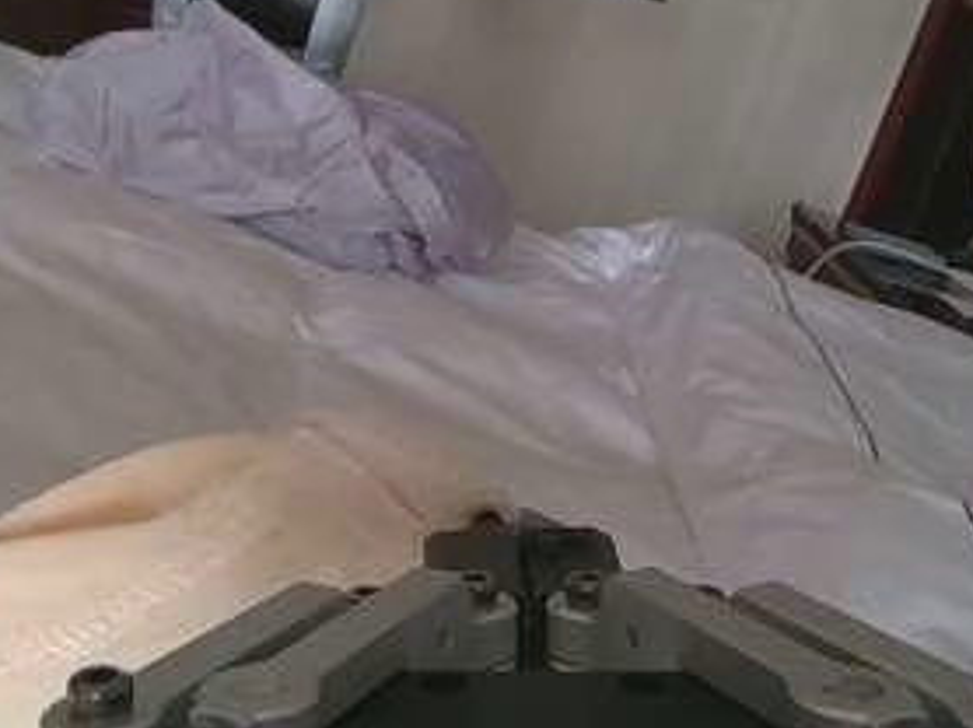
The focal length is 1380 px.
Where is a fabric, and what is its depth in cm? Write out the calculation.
Pixel: (190, 113)
Edge pixels: (70, 56), (508, 225)
Span in the image = sqrt((508 - 70)^2 + (225 - 56)^2) = 469 px
True span ≈ 43.7 cm
Distance = focal length * true span / span in the image = 1380 * 43.7 / 469 = 128.6 cm
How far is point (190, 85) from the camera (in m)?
1.25
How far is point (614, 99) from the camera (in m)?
3.51
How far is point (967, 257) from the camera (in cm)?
227.8
